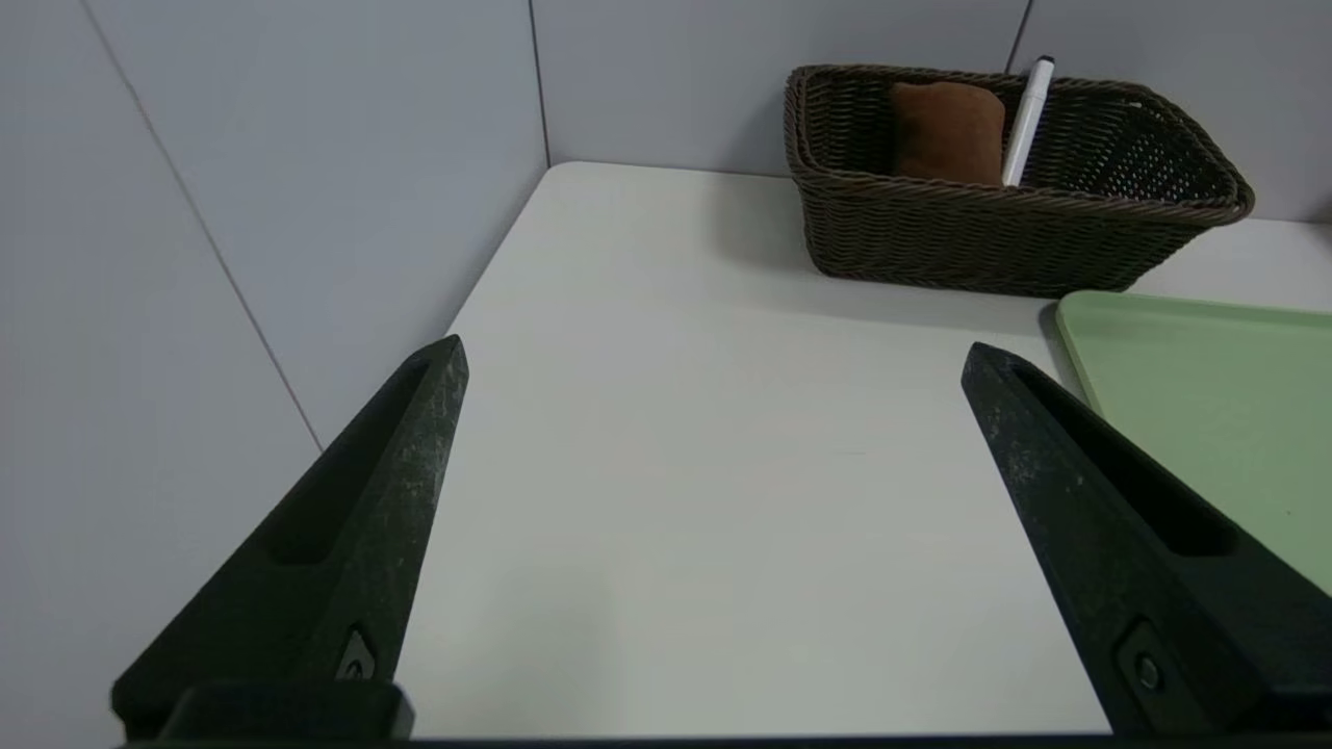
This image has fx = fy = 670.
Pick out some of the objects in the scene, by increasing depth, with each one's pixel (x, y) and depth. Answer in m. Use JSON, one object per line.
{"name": "green tray", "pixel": [1235, 402], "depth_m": 0.418}
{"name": "white marker", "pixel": [1022, 135], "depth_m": 0.518}
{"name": "brown wicker basket", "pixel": [1118, 178], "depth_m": 0.538}

